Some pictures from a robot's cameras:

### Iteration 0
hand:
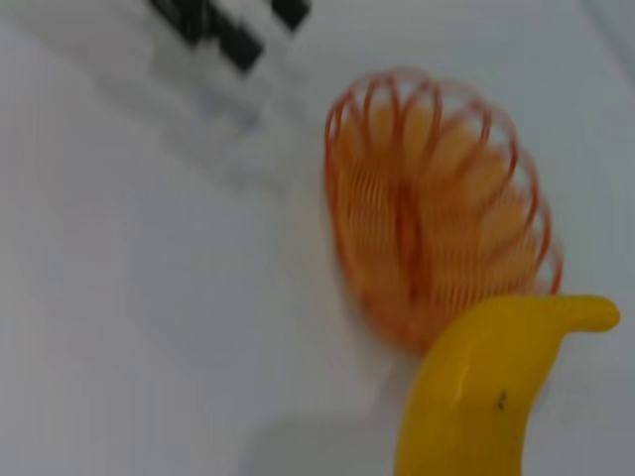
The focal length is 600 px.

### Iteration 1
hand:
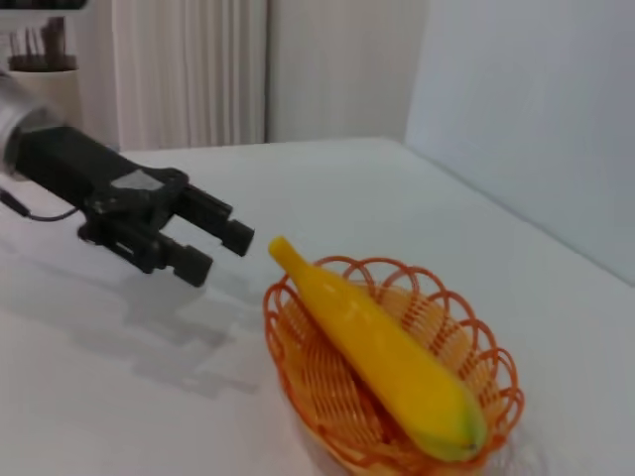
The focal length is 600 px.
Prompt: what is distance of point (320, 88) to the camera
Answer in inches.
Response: 57.4 inches

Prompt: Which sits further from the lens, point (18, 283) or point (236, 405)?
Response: point (18, 283)

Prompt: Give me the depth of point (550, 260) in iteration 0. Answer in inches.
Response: 14.4 inches

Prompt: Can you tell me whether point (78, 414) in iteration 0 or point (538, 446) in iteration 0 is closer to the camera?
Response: point (78, 414) in iteration 0

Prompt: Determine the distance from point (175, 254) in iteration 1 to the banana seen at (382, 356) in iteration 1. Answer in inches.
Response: 5.0 inches

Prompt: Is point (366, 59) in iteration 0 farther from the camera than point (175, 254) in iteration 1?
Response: yes

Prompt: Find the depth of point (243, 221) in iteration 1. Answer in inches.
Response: 21.6 inches

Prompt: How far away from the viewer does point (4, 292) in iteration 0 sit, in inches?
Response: 10.6 inches

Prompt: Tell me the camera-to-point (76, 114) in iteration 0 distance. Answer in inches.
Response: 13.1 inches

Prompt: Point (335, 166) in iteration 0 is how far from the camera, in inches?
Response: 13.2 inches

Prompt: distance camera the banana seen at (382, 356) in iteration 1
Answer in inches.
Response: 12.2 inches

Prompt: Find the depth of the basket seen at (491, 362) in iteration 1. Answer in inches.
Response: 13.1 inches

